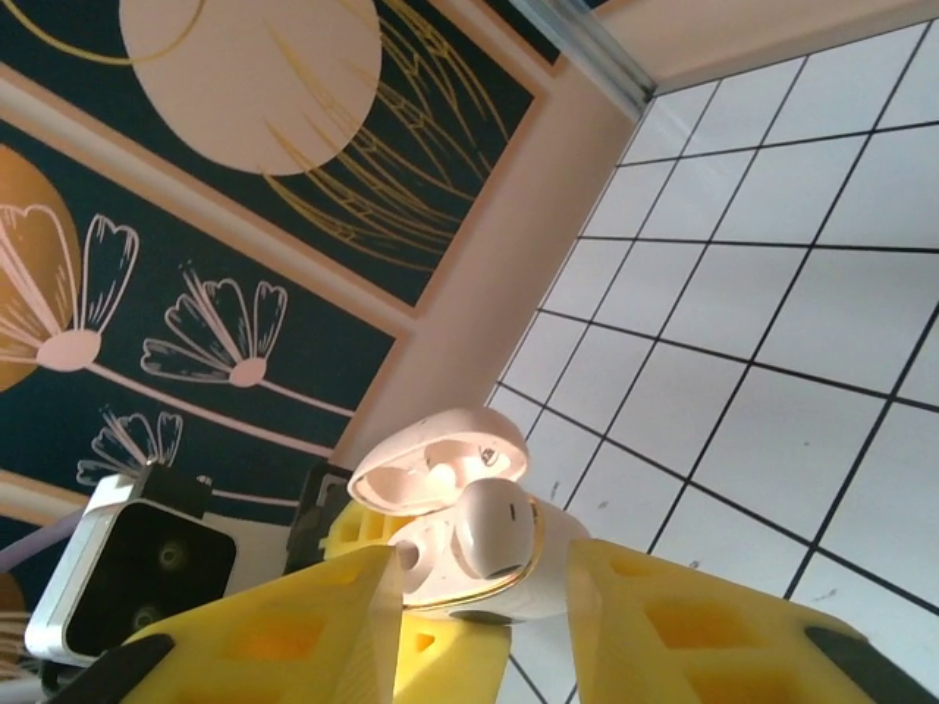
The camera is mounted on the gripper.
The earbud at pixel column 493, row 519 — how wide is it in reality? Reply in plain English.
Around 0.017 m across.

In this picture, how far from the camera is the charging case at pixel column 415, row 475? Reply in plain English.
The camera is 0.147 m from the charging case at pixel column 415, row 475.

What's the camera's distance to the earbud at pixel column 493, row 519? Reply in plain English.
Estimated at 0.119 m.

